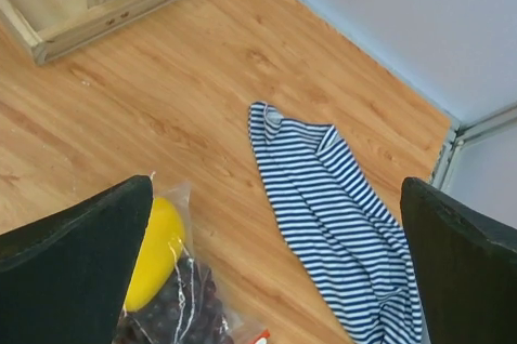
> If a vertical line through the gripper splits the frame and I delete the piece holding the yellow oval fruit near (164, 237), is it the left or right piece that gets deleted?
Left.
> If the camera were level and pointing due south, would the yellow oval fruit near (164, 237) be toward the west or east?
East.
